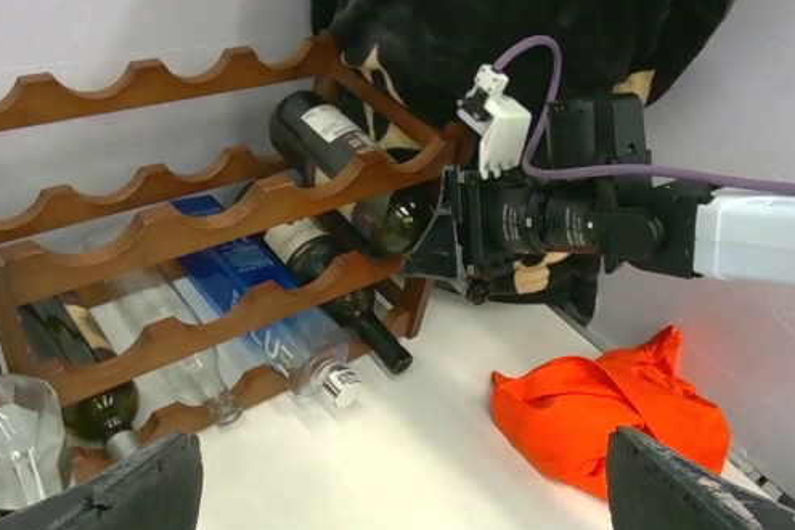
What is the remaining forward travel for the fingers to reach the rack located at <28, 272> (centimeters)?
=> 24.4 centimeters
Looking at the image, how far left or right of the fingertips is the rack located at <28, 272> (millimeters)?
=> 241 millimeters left
